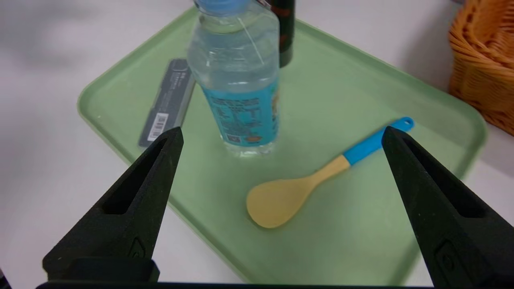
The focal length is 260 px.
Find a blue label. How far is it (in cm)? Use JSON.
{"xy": [245, 111], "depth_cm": 19.3}
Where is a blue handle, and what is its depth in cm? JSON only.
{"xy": [370, 145], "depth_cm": 24.5}
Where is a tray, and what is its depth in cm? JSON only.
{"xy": [345, 244], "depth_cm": 22.4}
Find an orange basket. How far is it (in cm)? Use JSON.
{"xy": [472, 90], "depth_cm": 24.4}
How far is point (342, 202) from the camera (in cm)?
24.0
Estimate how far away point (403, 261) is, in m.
0.21
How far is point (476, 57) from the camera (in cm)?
20.0
